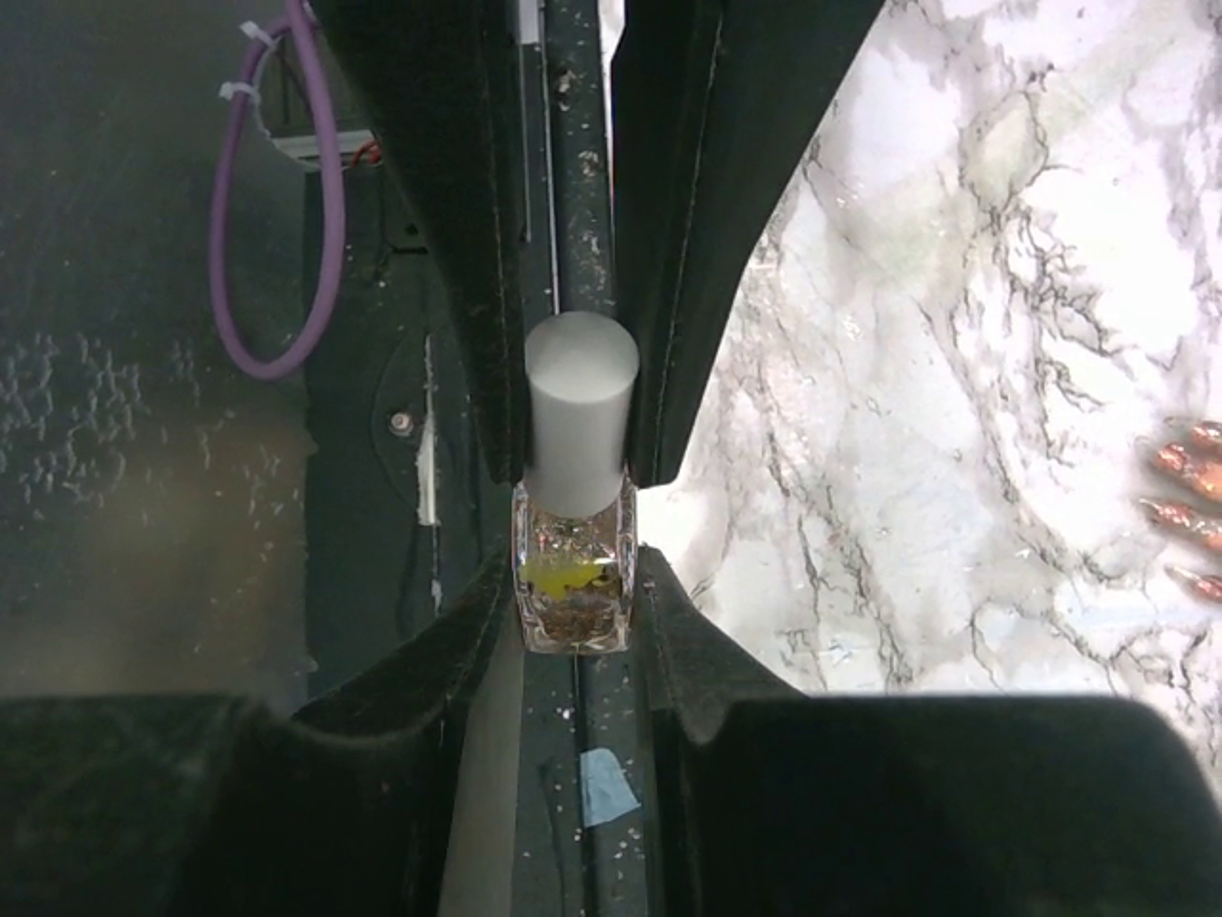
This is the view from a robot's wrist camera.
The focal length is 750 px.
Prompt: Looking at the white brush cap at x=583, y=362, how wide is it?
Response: roughly 1.3 centimeters

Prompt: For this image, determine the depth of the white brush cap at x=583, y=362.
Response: Approximately 9.6 centimeters.

